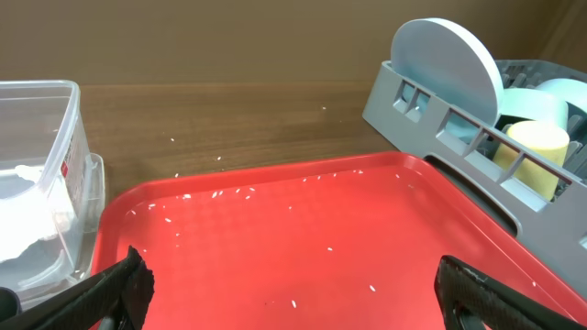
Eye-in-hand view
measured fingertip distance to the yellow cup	37 centimeters
